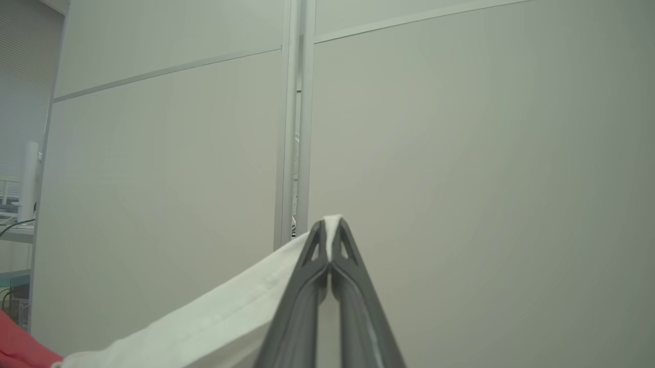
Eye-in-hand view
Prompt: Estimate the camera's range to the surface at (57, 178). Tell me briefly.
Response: Close to 71.4 cm.

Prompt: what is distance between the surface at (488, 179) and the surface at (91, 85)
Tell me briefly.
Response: 103.3 cm

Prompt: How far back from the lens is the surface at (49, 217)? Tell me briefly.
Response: 71.6 cm.

